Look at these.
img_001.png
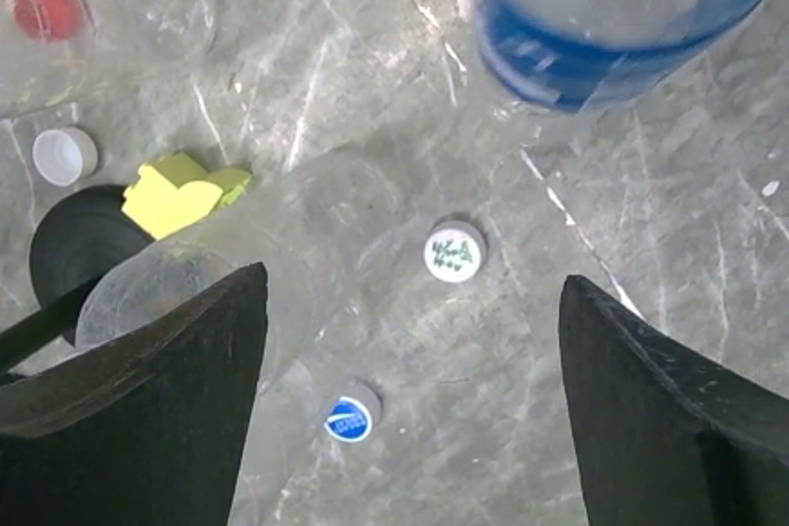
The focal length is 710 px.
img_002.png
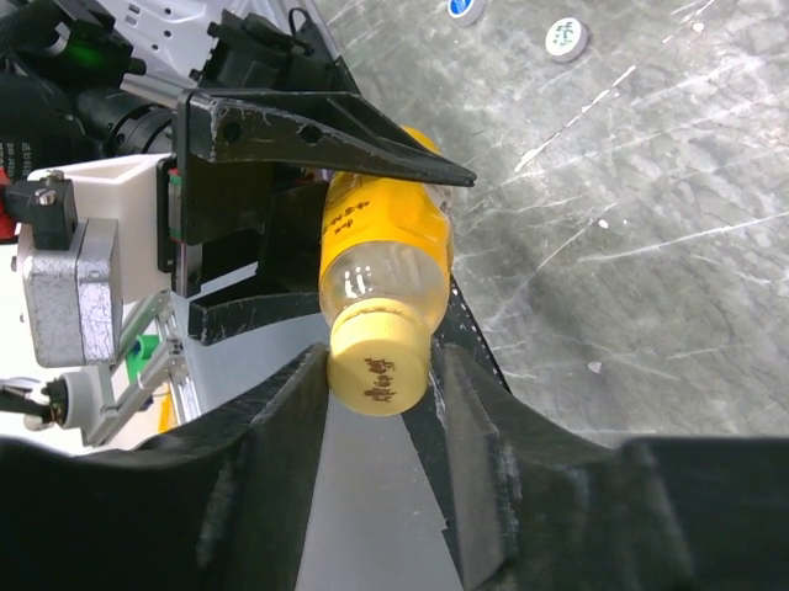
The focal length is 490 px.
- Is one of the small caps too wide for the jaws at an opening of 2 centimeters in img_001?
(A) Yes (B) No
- A
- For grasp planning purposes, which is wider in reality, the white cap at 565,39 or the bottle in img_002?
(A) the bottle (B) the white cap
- A
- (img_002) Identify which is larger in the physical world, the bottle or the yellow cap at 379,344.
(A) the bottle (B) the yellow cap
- A
